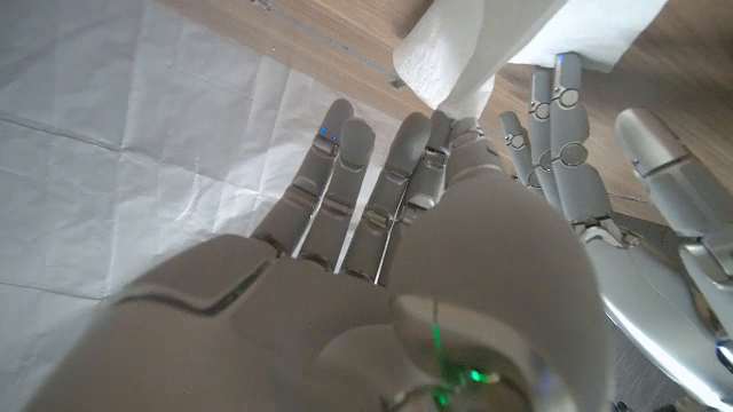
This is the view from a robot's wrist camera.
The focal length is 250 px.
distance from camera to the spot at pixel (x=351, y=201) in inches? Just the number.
4.5
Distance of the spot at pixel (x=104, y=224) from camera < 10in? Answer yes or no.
no
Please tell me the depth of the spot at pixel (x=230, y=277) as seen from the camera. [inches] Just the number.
2.5
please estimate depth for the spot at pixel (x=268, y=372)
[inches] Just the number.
2.0
